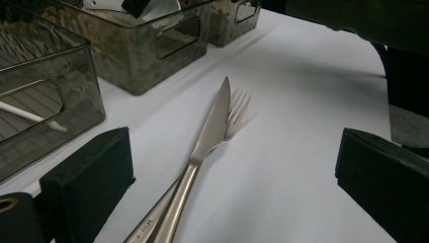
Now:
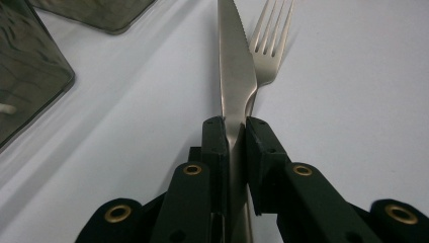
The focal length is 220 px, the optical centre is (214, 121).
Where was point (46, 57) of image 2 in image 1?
[94, 103]
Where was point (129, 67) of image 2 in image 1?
[139, 116]
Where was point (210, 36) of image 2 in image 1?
[197, 105]
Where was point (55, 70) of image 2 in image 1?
[96, 111]
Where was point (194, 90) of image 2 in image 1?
[177, 137]
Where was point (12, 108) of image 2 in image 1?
[66, 130]
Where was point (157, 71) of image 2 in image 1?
[156, 122]
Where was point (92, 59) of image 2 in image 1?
[118, 108]
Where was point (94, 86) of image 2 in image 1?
[115, 125]
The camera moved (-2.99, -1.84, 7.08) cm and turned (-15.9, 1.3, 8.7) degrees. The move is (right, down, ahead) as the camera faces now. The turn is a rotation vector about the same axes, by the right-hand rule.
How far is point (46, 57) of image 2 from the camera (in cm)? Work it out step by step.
Same point in image 1: (94, 103)
Lens distortion: small
With the camera's turn undone = (94, 103) rotated by (15.9, -1.3, -8.7) degrees = (75, 59)
Disparity in x = 75 - 46 = 29 px
Pixels from centre = 75 - 214 = -139 px
Depth = (focal length * move right - pixels from centre * move ahead) / disparity = (220 * (-2.99) - (-139) * 7.08) / 29 = (-657.8 - (-984.12)) / 29 = 326.32 / 29 = 11.3 cm
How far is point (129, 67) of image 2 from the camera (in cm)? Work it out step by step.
Same point in image 1: (139, 116)
Lens distortion: small
With the camera's turn undone = (139, 116) rotated by (15.9, -1.3, -8.7) degrees = (126, 66)
Disparity in x = 126 - 129 = -3 px, too small to triangulate
Depth by eye ≈ 14.4 cm
